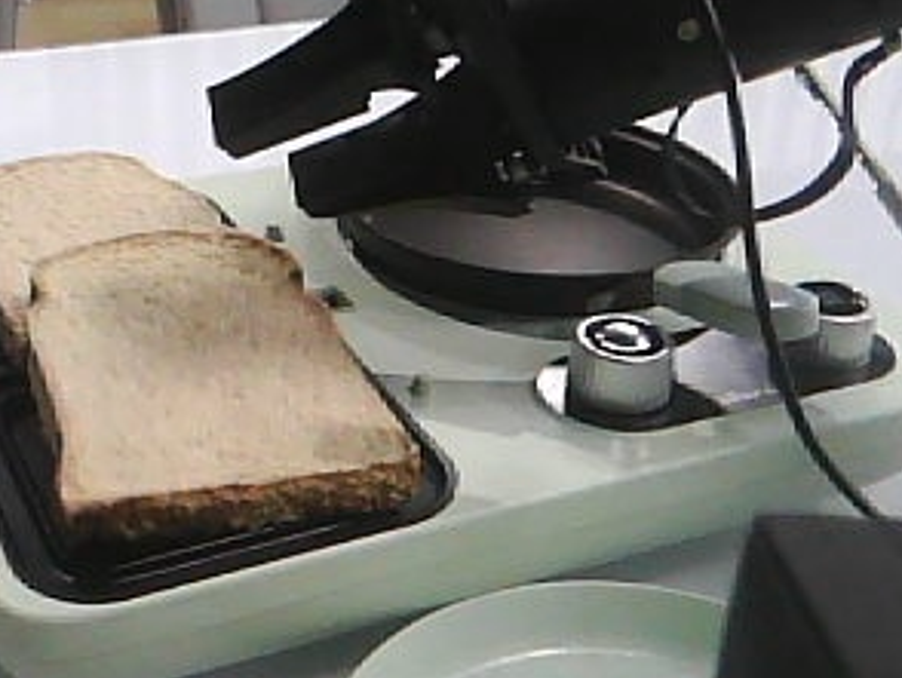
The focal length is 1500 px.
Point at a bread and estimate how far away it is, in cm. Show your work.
Position in the image: (210, 406)
Opposite edges: (42, 405), (351, 357)
Apparent size = sqrt((351 - 42)^2 + (405 - 357)^2) = 313 px
Actual size: about 9.9 cm
Depth = focal length * actual size / apparent size = 1500 * 9.9 / 313 = 47.4 cm
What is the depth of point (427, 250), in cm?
58.9
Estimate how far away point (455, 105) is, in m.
0.422
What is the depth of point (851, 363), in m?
0.512
